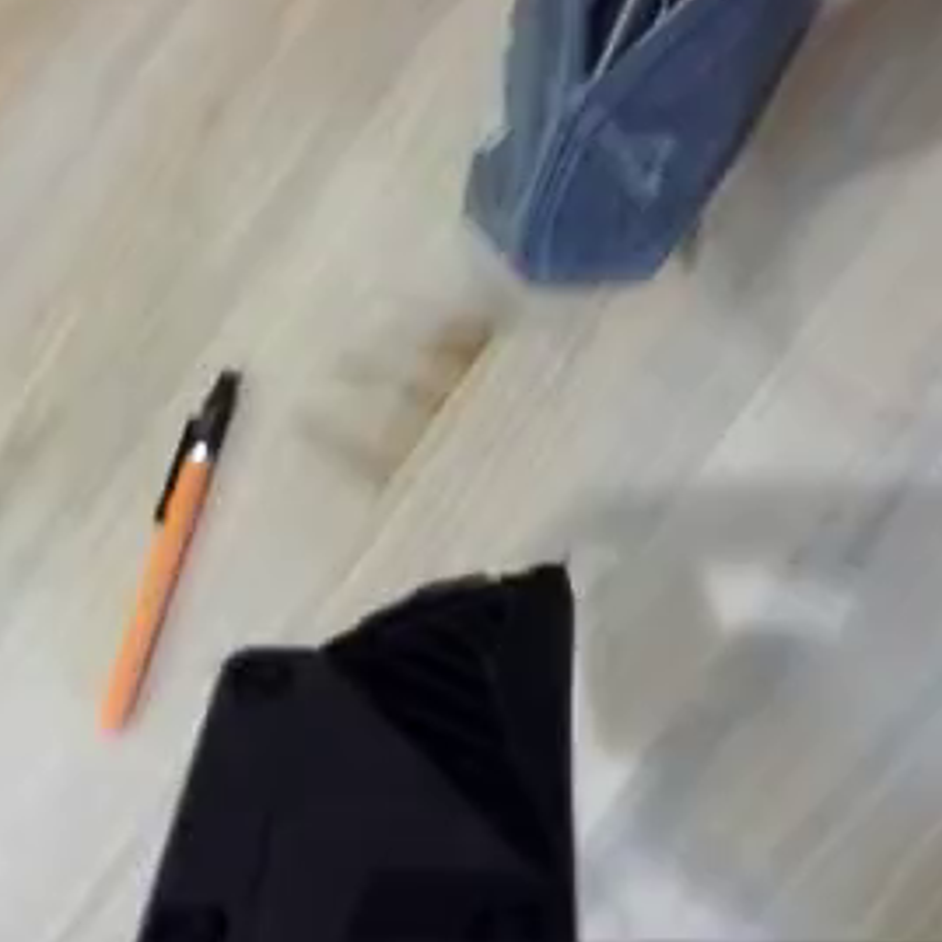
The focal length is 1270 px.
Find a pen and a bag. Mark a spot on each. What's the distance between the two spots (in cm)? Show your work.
Pen: pixel (166, 544), depth: about 48.1 cm
Bag: pixel (639, 75), depth: about 38.6 cm
Gap across the image: about 22.6 cm
Depth gap = 48.1 - 38.6 = 9.5 cm
Distance = sqrt(gap across the image^2 + depth gap^2) = sqrt(22.6^2 + 9.5^2) = 24.5 cm
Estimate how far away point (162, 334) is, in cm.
49.5
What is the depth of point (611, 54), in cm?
39.6
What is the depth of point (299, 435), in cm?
48.3
